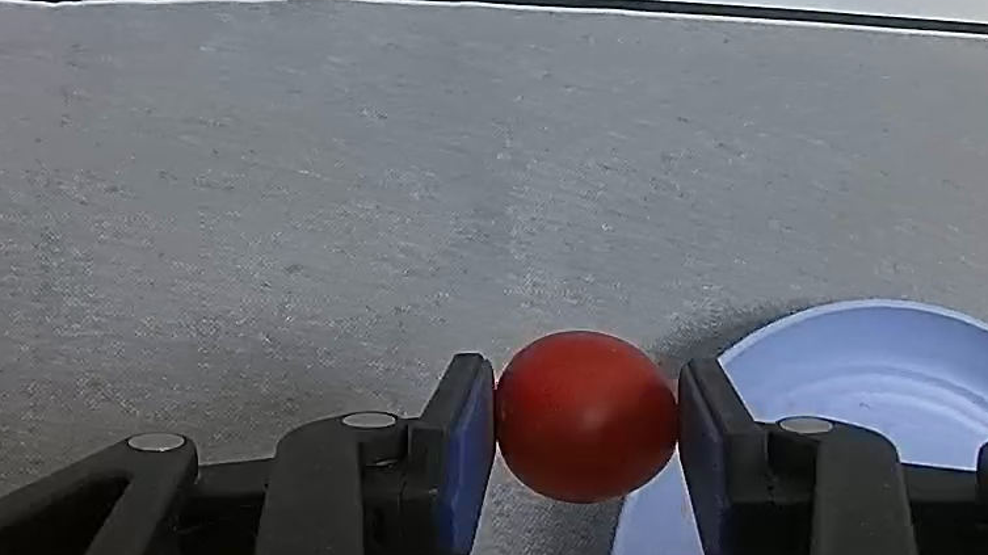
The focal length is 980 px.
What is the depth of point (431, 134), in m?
0.310
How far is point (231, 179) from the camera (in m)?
0.279
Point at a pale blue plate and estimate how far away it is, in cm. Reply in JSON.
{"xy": [921, 383], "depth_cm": 29.7}
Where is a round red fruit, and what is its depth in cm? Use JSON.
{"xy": [587, 416], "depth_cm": 14.4}
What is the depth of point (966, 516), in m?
0.093
